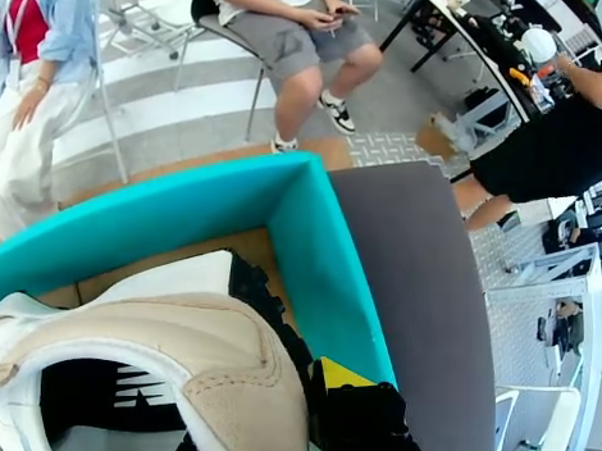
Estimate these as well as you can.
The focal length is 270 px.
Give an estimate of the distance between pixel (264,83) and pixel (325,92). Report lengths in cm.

Approximately 32.8 cm.

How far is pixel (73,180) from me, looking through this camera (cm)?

Approximately 87.4 cm.

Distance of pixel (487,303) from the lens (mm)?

Approximately 1280 mm.

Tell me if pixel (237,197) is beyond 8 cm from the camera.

Yes.

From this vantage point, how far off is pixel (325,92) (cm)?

Approximately 128.8 cm.

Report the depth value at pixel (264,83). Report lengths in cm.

Approximately 130.5 cm.

